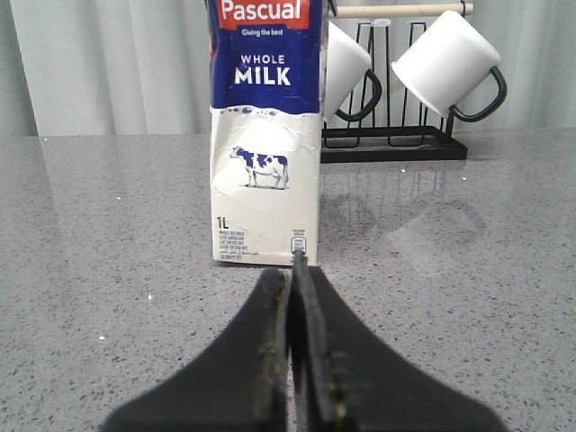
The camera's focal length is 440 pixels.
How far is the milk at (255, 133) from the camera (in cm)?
28.7
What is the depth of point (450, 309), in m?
0.267
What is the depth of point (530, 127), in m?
0.724
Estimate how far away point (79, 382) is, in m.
0.219
